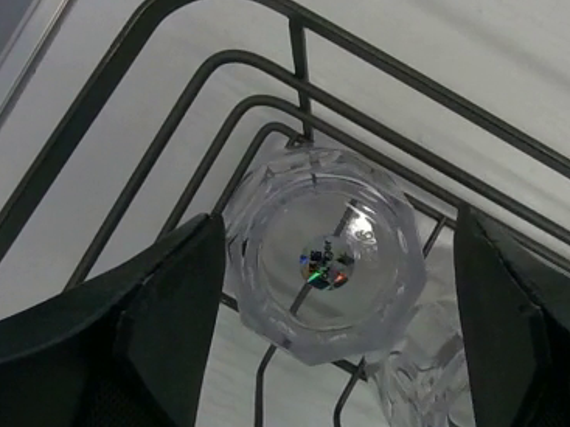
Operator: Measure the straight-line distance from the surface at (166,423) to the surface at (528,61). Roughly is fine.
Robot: Straight line: 7 inches.
